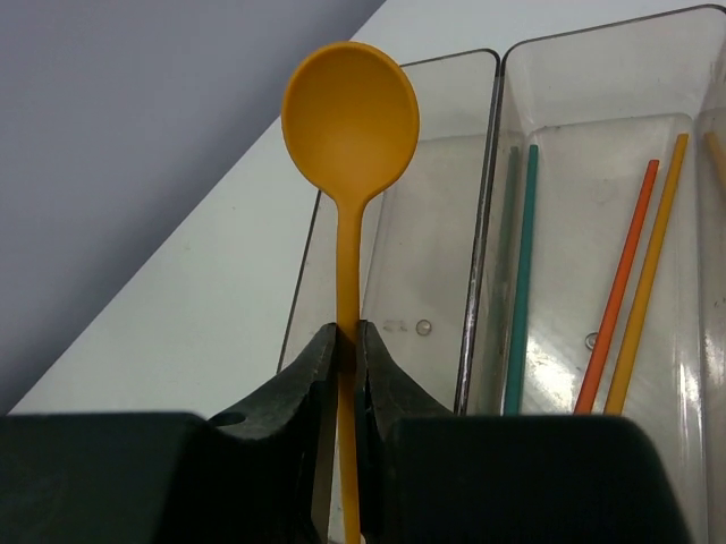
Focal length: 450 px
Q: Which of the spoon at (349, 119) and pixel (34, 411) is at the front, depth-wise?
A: the spoon at (349, 119)
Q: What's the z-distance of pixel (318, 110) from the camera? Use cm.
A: 13.1 centimeters
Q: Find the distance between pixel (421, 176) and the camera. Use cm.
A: 25.7 centimeters
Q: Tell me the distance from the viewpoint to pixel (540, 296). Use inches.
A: 8.1 inches
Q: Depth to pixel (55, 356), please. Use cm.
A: 38.3 centimeters
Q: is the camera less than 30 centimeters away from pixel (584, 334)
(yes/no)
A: yes
